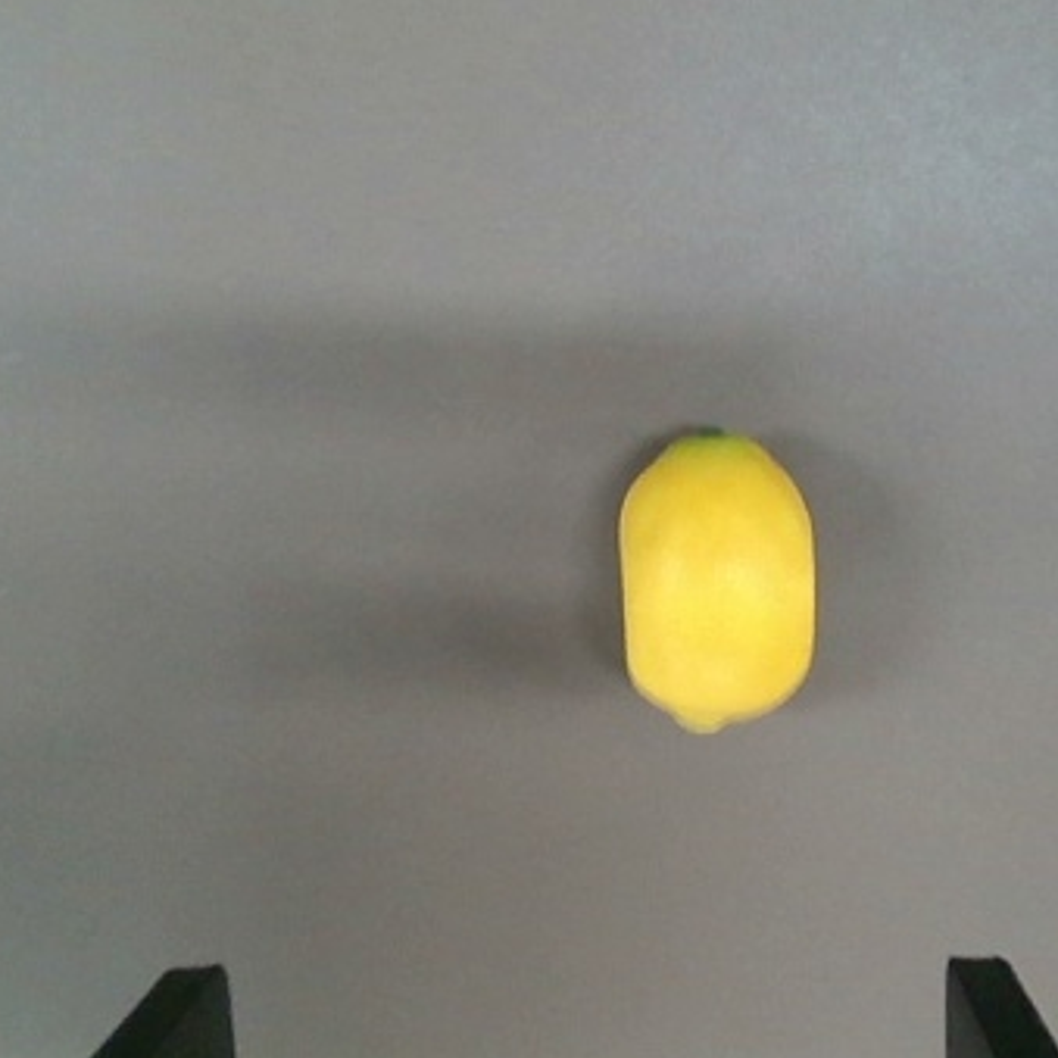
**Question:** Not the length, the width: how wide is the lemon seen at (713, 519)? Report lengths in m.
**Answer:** 0.054 m

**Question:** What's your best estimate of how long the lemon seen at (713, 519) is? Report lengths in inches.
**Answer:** 3.4 in

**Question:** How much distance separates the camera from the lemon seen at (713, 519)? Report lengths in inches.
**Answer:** 13.3 in

